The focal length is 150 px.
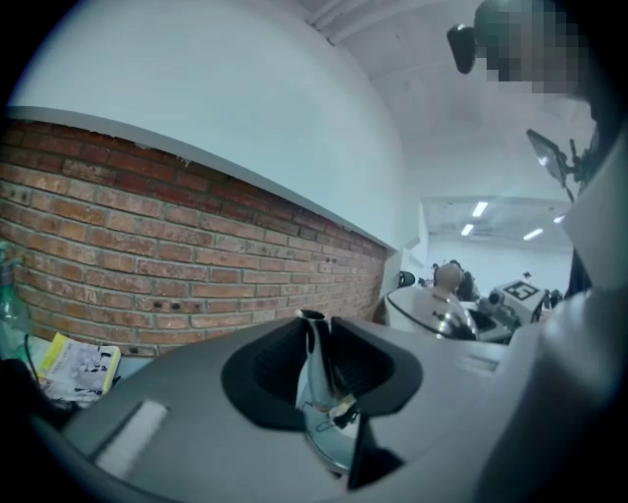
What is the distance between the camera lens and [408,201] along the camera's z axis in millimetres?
1586

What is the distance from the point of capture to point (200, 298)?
40.1 centimetres

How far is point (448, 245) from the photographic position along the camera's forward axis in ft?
16.068

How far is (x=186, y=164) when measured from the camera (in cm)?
32.8

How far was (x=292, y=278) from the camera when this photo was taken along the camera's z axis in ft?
2.227

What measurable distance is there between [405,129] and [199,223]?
2517mm

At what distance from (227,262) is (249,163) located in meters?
0.326

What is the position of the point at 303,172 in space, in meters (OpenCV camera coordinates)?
(-0.040, -0.275, 0.499)

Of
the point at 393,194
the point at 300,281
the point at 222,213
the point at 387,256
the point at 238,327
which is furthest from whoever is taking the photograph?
the point at 387,256

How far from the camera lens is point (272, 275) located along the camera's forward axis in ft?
1.962

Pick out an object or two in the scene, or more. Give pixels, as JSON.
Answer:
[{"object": "spout", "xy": [315, 368]}]

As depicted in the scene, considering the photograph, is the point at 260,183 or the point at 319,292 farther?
the point at 319,292

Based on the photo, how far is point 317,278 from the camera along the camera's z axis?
80.5 cm

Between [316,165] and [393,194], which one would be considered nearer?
[316,165]

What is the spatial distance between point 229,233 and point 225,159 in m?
0.237

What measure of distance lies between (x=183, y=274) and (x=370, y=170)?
111.1 cm

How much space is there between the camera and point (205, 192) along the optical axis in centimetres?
38.6

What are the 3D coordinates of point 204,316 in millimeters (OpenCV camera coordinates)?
(-374, 232, 409)
